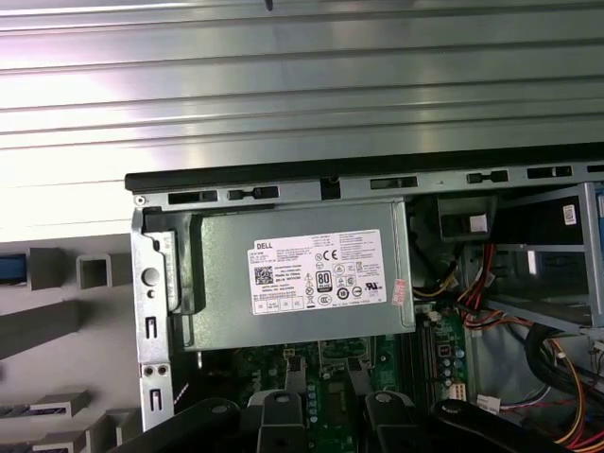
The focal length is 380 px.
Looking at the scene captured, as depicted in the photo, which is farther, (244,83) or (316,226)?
(244,83)

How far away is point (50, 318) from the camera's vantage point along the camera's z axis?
0.316 metres

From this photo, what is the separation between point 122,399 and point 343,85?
1.249 ft

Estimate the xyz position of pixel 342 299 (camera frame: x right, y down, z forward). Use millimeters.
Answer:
(23, 42, 215)

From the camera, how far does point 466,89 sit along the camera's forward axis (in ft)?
1.280

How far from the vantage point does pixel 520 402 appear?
0.356 meters

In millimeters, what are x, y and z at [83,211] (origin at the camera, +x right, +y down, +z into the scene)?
(-217, -15, 369)

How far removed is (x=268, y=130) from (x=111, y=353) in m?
0.267

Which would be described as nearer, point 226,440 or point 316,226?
point 226,440

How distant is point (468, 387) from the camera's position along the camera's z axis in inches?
14.06

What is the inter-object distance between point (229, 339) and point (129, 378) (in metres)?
0.209

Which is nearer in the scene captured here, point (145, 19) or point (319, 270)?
point (319, 270)

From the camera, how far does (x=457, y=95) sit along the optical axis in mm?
390

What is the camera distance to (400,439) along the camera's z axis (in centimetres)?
8.7

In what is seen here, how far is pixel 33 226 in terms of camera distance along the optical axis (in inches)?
14.45

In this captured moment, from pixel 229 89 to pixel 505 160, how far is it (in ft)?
0.898

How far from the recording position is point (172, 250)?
0.656 feet

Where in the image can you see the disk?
(8, 269)
